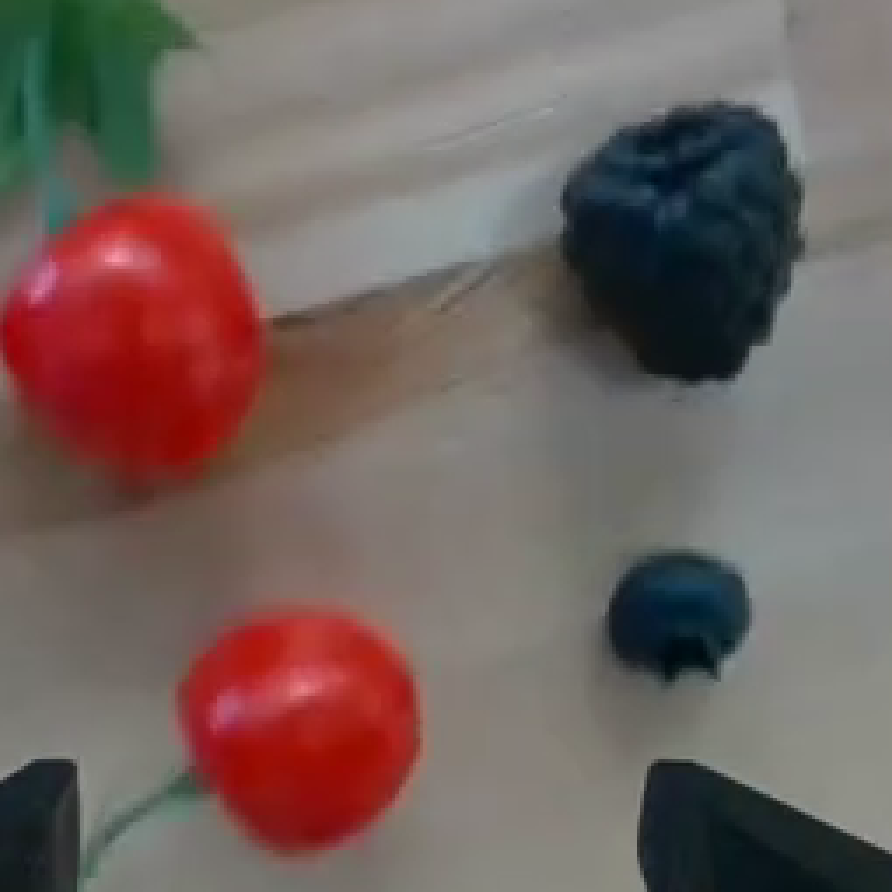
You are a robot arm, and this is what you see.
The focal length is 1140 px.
Side to side, the width of the red tomato at [127, 313] is about 2.4 centimeters.
The distance of the tiny dark berry at [680, 613] from the red tomato at [127, 313] is about 6.7 centimeters.
The width of the tiny dark berry at [680, 613] is 1.5 centimeters.
Judging by eye, the tiny dark berry at [680, 613] is 12.4 centimeters from the camera.
